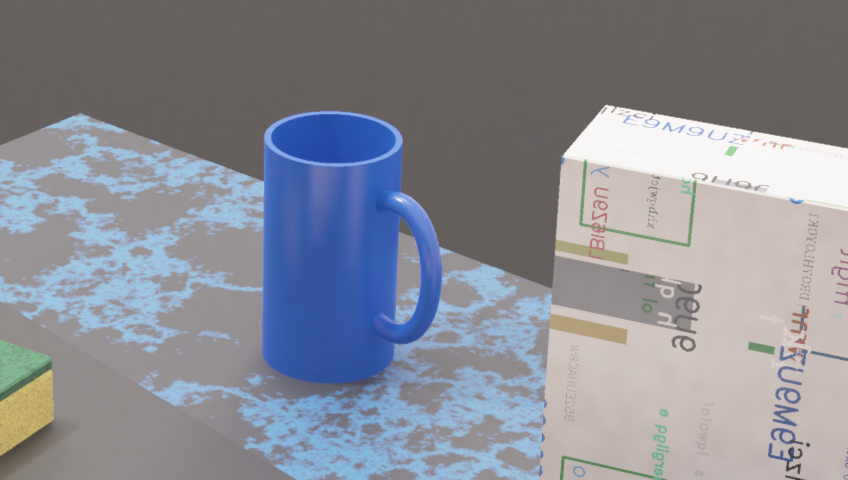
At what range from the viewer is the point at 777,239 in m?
0.939

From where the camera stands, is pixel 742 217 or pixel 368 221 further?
pixel 368 221

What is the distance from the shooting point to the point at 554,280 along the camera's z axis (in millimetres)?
982

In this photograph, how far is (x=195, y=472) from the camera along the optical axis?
42.76 inches

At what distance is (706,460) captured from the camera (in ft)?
3.247

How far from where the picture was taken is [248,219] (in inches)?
52.42

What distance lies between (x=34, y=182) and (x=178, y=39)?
7.955 ft

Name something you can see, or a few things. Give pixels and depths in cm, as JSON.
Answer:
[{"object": "mug", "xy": [338, 248], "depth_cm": 113.8}]

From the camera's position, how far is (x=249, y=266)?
4.197 feet

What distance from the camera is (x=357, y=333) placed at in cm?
116.1

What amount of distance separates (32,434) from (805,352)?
1.207 feet

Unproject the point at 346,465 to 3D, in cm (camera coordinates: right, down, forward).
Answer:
(-3.5, 10.3, 110.1)

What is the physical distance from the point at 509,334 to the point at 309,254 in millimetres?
133

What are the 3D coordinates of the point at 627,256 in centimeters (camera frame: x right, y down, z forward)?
(8.1, 0.7, 96.5)

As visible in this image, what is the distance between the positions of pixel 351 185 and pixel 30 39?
269.4 cm

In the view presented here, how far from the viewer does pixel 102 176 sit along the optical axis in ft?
4.511

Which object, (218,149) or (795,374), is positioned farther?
(218,149)
